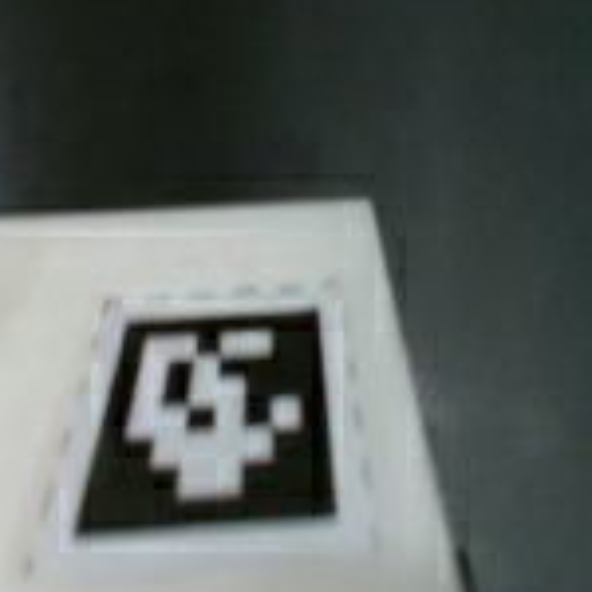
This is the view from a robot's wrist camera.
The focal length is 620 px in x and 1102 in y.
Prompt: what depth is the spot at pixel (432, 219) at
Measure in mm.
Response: 141 mm from the camera.

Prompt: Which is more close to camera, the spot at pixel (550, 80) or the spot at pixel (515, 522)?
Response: The spot at pixel (550, 80) is closer.

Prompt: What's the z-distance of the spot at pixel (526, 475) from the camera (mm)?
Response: The spot at pixel (526, 475) sits about 158 mm away.

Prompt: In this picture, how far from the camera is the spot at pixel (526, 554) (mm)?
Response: 164 mm.

